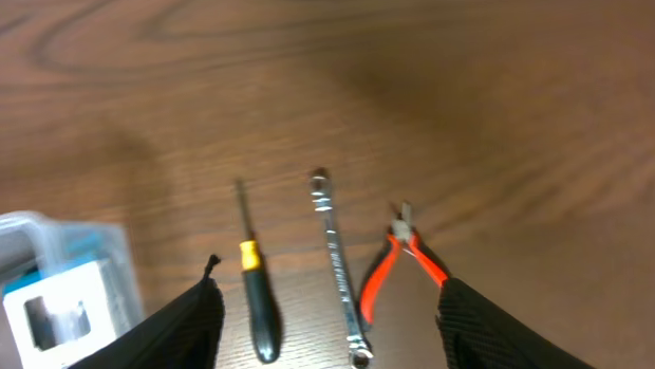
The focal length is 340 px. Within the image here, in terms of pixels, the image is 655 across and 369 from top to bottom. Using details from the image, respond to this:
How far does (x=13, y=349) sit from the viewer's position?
11.83 inches

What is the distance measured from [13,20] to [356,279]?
0.402m

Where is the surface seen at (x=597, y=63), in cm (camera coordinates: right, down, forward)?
(24.4, -10.9, 30.5)

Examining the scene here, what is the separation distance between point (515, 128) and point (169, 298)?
0.340m

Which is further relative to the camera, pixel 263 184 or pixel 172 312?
pixel 263 184

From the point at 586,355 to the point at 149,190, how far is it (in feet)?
1.322

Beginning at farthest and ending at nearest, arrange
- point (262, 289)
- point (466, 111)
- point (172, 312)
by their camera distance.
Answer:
point (466, 111), point (262, 289), point (172, 312)

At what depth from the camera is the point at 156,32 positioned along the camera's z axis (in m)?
0.319

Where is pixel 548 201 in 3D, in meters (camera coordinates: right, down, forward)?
(0.193, 0.015, 0.297)

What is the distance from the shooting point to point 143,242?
0.303m

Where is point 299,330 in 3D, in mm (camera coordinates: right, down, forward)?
(-24, 125, 294)

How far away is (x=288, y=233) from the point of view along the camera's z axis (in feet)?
0.986

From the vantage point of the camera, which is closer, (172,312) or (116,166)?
(172,312)

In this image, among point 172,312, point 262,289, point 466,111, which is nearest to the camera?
point 172,312

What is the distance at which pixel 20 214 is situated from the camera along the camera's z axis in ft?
1.003

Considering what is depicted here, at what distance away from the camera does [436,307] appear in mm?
296

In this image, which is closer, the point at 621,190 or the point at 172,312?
the point at 172,312

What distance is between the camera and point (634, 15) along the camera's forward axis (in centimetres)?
30.8

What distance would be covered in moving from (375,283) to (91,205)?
0.262 meters

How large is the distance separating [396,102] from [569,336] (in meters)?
0.249

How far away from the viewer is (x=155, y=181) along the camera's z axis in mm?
308

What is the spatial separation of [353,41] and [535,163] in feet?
0.641

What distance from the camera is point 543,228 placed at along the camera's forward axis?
0.295 m
